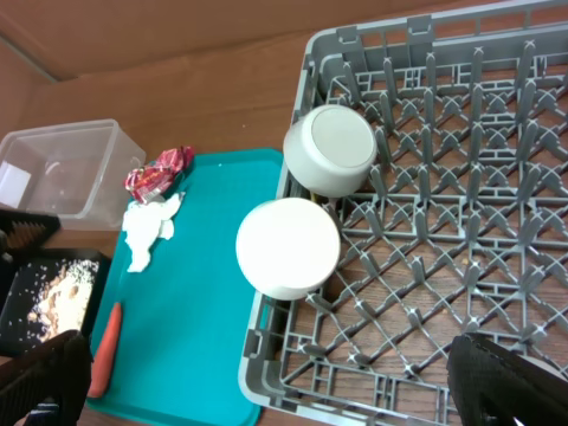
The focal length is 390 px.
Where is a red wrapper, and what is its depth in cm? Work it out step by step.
Position in the image: (149, 179)
Endpoints: (130, 192), (193, 154)
Size in pixels = sqrt((193 - 130)**2 + (192 - 154)**2) = 74 px
Real size ~ 12.5 cm
Distance from the camera = focal length * real size / size in pixels = 390 * 12.5 / 74 = 65.9 cm
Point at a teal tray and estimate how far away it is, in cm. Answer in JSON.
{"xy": [186, 299], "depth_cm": 57.0}
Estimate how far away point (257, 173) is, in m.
0.608
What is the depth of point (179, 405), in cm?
51.1
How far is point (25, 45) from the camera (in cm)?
89.8
